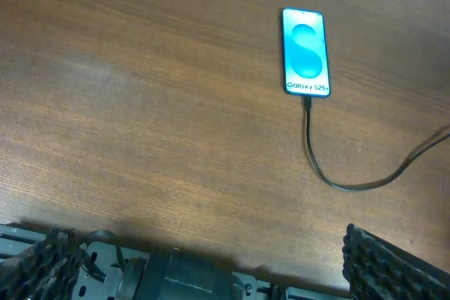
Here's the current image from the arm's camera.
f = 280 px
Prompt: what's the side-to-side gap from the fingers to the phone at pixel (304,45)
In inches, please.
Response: Right: 5.8 in.

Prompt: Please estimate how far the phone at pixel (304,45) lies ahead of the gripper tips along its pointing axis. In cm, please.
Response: 41.4 cm.

